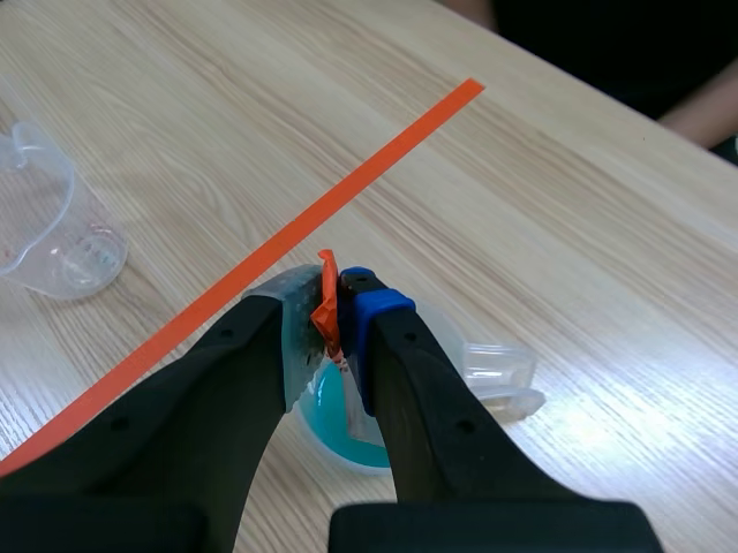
Query: Where along the depth axis is the point at <108, 316>, counting from the camera in mm? Answer in JSON.
Result: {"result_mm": 350}
Query: Farther one, the point at <644, 469> or the point at <95, 256>? Answer in JSON.
Result: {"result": "point at <95, 256>"}
Query: Please compare the point at <21, 311> and the point at <442, 31> and say which is nearer to the camera. Answer in JSON.
Result: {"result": "point at <21, 311>"}
Query: What's the 3D distance the point at <442, 31> to the point at <108, 316> in mm? Answer in JSON.
Result: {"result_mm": 409}
Query: Please report the distance between the lens and the point at <427, 252>. (in mm) Answer in JSON.
Result: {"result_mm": 355}
Query: please estimate depth for the point at <225, 297>
(in mm) Answer in JSON.
Result: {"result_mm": 350}
Query: In the actual world, the point at <644, 469> is how far from the point at <427, 252> in mm? Answer in JSON.
Result: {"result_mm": 205}
